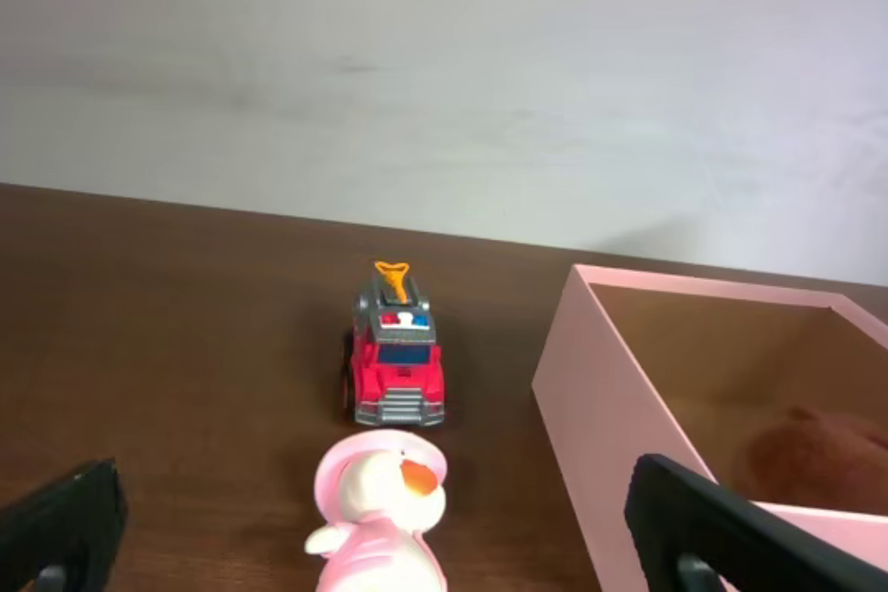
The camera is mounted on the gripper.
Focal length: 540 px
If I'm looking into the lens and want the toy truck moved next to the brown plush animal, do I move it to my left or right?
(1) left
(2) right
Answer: 1
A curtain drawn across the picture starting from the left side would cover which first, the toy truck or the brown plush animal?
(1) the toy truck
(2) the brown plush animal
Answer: 1
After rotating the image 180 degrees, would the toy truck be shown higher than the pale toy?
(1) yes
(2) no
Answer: 2
